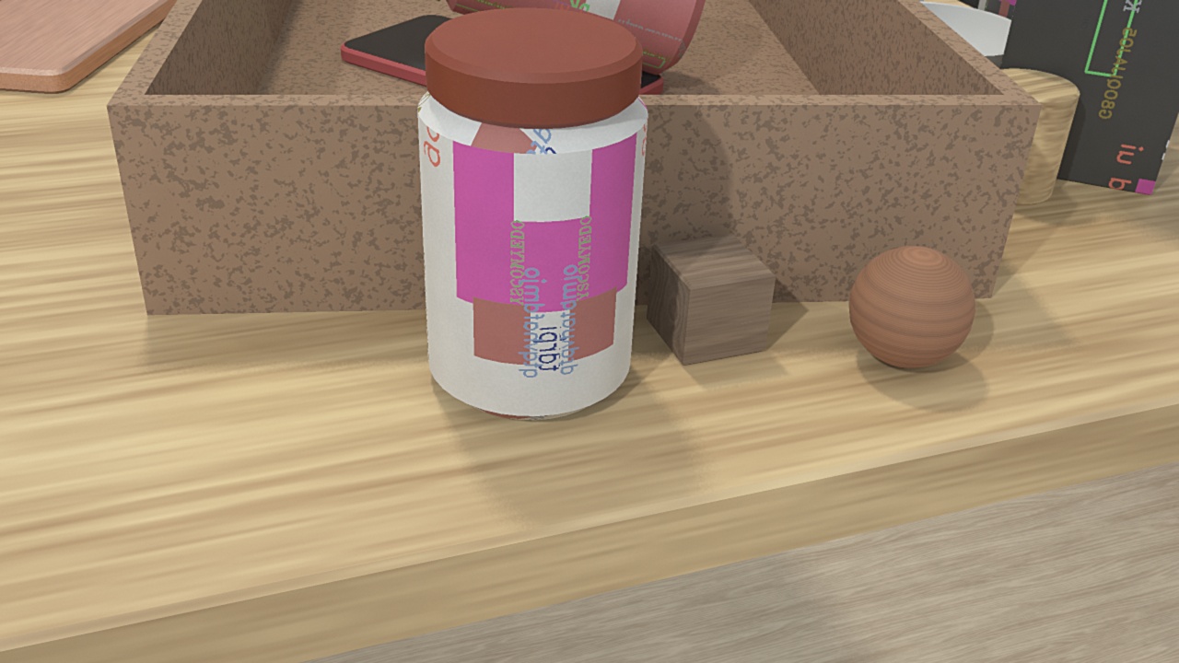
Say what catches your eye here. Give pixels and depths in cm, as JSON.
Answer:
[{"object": "block", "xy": [709, 298], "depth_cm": 36.4}]

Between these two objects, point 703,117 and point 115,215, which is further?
point 115,215

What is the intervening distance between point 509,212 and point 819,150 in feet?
0.422

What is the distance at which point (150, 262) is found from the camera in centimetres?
37.8

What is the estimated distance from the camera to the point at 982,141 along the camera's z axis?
386 millimetres

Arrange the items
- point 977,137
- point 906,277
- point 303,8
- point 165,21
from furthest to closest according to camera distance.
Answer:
point 303,8 > point 165,21 > point 977,137 > point 906,277

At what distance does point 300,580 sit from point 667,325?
0.150 meters

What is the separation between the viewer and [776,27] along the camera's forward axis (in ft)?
2.179

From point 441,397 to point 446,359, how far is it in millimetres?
19

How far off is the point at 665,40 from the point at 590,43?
0.802 ft

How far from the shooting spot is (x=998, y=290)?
1.400ft

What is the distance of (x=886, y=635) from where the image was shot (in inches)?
58.18

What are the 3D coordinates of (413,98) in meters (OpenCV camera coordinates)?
(-0.056, -0.074, 0.363)

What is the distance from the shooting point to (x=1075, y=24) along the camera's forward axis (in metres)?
0.481

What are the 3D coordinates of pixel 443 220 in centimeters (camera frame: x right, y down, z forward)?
(-4.0, -3.1, 31.6)

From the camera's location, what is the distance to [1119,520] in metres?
1.688

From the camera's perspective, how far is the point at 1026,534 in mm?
1654

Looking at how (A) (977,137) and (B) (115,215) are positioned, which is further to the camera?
(B) (115,215)
